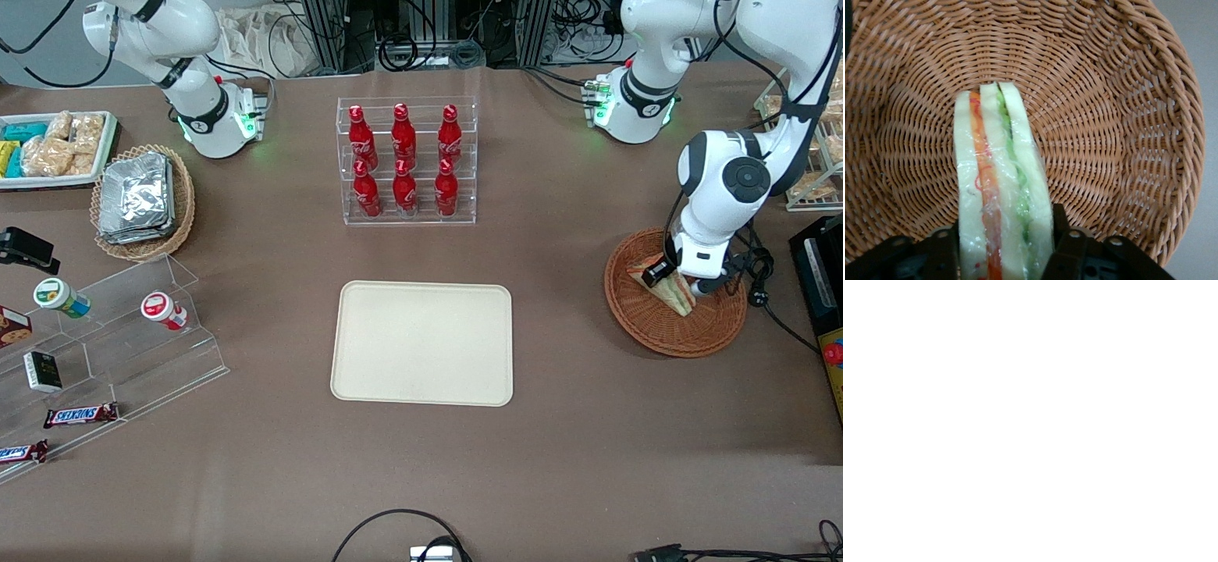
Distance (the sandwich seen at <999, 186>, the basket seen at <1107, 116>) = 11.6 centimeters
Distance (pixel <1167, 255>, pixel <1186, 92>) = 11.5 centimeters
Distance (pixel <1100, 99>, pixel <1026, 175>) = 10.1 centimeters
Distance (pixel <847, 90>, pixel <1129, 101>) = 21.8 centimeters
